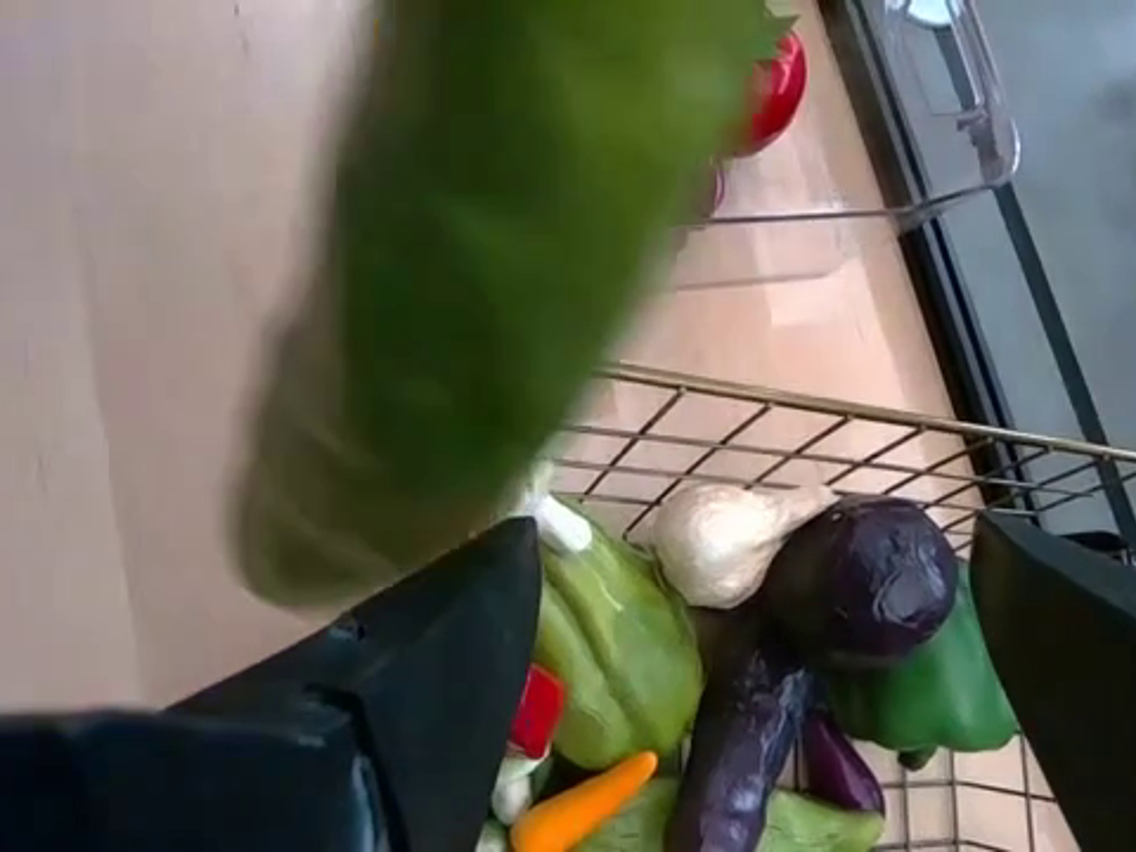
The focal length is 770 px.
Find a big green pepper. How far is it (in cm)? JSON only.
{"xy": [616, 642], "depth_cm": 25.5}
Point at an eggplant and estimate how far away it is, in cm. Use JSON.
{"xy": [857, 590], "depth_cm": 26.0}
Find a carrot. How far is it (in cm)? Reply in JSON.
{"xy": [573, 812], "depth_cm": 25.2}
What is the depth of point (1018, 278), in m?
1.777
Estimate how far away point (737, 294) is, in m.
0.386
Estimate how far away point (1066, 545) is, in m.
0.092
